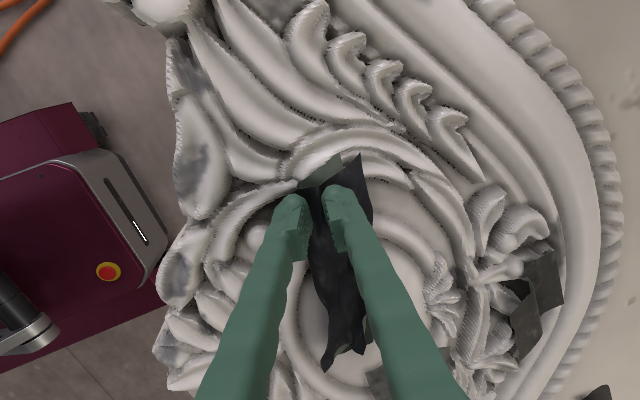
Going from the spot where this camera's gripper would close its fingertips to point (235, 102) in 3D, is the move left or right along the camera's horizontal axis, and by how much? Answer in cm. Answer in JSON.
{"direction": "left", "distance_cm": 4.3}

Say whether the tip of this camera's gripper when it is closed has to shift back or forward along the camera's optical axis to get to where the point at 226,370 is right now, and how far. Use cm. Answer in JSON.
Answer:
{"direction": "back", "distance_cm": 10.1}

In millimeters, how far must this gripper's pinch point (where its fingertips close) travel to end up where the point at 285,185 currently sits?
24

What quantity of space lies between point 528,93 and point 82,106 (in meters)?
0.973

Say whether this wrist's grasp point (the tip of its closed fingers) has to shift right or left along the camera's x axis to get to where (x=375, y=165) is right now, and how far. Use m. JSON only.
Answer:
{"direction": "right", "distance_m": 0.036}

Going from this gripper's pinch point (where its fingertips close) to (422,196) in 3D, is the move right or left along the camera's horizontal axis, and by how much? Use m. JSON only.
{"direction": "right", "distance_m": 0.070}

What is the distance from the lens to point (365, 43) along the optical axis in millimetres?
161

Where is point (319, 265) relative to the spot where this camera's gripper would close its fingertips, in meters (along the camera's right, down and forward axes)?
(0.001, 0.034, 0.011)

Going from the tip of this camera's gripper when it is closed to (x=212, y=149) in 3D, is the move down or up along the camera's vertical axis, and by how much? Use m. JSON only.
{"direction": "up", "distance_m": 0.034}

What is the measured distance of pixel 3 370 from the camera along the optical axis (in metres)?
0.753

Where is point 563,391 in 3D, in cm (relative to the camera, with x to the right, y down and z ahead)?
(26.7, 21.0, 32.7)

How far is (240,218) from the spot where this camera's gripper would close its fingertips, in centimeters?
4.6

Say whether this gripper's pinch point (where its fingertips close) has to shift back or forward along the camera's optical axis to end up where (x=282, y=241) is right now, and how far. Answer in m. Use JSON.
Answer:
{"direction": "back", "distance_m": 0.042}

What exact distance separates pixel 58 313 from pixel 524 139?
2.984ft

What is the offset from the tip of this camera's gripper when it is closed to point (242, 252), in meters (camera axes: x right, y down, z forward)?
(-0.049, 0.028, 0.021)

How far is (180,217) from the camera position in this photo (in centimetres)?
91.5

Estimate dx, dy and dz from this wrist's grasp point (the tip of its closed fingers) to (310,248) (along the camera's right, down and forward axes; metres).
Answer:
(-0.004, 0.023, 0.009)

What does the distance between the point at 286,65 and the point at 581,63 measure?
0.683 feet

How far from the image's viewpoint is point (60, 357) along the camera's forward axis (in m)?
0.991

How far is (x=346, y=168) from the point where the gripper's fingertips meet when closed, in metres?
0.031
